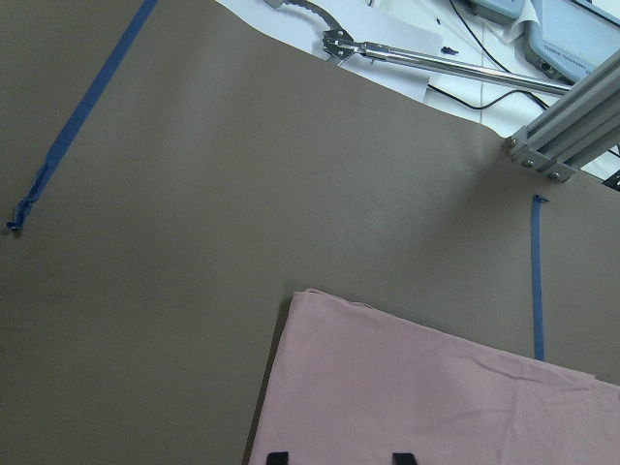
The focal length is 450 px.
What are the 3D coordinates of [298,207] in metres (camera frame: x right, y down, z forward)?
(-0.009, -0.022, 0.355)

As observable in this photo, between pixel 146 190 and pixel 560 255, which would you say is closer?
pixel 146 190

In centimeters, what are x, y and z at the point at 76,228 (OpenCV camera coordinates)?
(-15.3, -0.5, 29.4)

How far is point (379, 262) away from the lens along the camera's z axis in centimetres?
35.8

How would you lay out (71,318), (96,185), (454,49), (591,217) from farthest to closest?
1. (454,49)
2. (591,217)
3. (96,185)
4. (71,318)

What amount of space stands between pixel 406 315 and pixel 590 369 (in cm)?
17.6

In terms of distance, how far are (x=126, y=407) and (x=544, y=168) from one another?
1.391 ft

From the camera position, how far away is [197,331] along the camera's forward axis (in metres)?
0.292

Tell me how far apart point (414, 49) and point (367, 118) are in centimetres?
29.3

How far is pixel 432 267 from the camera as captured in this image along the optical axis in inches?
14.66

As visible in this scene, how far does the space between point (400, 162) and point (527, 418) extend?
0.232m

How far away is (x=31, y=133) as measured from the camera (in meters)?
0.310

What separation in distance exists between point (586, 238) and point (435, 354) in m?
0.227

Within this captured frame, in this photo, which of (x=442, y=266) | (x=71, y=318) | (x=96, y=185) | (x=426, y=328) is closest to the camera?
(x=71, y=318)

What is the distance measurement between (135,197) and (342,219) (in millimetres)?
157

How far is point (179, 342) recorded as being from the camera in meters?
0.286

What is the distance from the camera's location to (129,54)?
1.188 ft

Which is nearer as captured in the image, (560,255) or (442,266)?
(442,266)

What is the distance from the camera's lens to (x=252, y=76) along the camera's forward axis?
15.54 inches

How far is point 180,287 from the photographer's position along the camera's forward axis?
0.986ft

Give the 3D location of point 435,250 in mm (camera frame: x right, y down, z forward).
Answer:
(106, 13, 381)

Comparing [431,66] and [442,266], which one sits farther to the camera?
[431,66]

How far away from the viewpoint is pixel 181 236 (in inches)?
12.39
